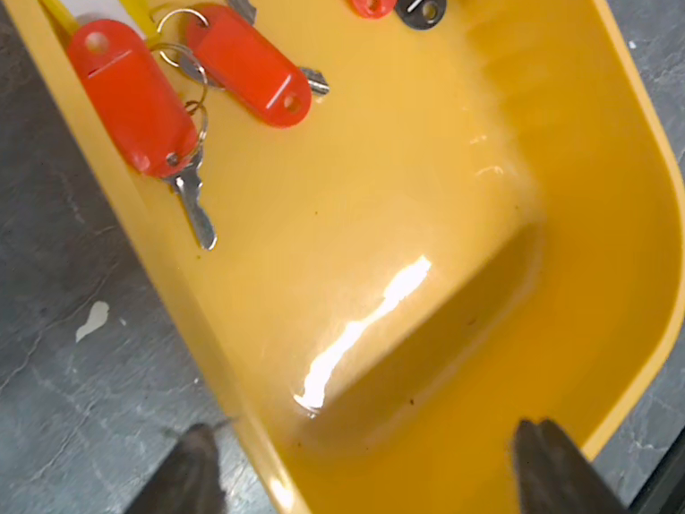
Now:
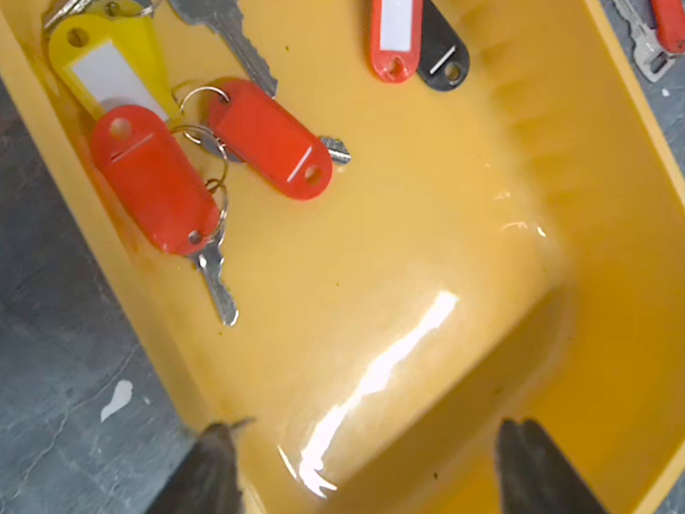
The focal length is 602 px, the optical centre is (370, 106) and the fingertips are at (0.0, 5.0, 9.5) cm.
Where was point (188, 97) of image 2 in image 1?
[166, 18]
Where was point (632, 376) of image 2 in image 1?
[601, 303]
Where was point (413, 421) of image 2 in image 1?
[390, 349]
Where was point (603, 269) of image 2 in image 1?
[574, 206]
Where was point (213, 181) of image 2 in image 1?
[192, 103]
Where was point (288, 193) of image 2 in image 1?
[267, 121]
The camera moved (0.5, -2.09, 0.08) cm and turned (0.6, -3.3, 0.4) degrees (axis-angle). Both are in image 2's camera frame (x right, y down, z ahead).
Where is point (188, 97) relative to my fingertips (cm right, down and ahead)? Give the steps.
Match in image 1: (166, 18)
Lens distortion: small, but non-square pixels can throw off triangulation
Estimated depth ~ 19.9 cm
Right of the camera = (x - centre x) * depth / focal length = (188 - 370) * 19.9 / 602 = -6.0 cm
Down from the camera = (y - centre y) * depth / focal length = (97 - 106) * 19.9 / 602 = -0.3 cm
From the fingertips = (right, down, depth) - fingertips = (-6.0, -0.3, 19.9) - (0.0, 5.0, 9.5) = (-6.0, -5.3, 10.4) cm
Would the fingertips close on that exact spot? no
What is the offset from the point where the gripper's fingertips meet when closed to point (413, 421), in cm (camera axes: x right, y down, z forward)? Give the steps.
Match in image 1: (390, 349)
Lens distortion: small, but non-square pixels can throw off triangulation
Estimated depth ~ 21.8 cm
Right of the camera ~ 1.6 cm
Down from the camera ~ 10.7 cm
From the fingertips = (right, down, depth) - fingertips = (1.6, 10.7, 21.8) - (0.0, 5.0, 9.5) = (1.6, 5.7, 12.3) cm
Would the fingertips close on that exact spot? no
